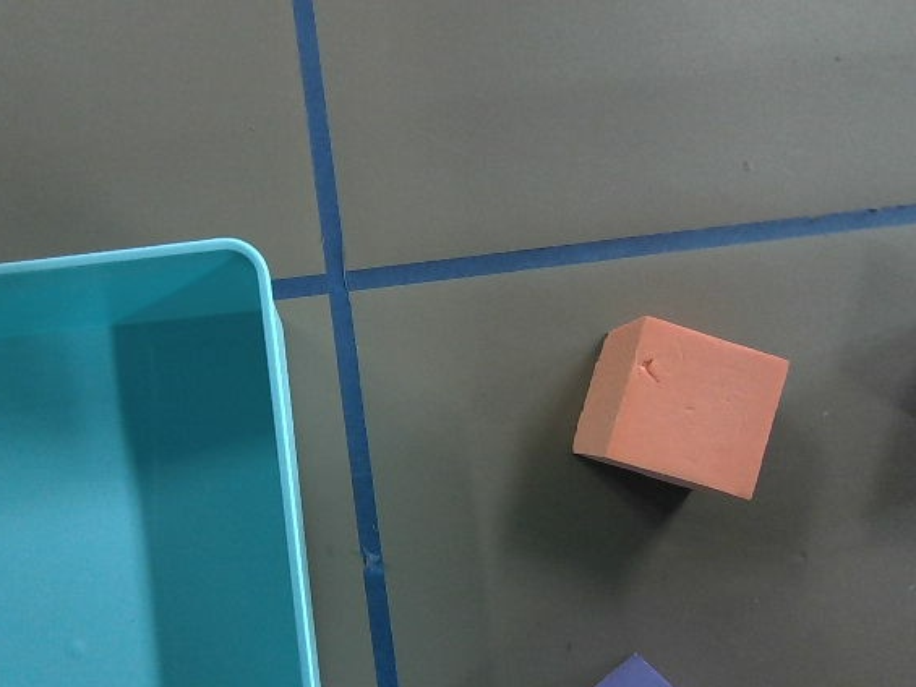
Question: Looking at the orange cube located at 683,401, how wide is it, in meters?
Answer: 0.080

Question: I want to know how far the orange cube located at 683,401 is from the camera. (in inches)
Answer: 12.2

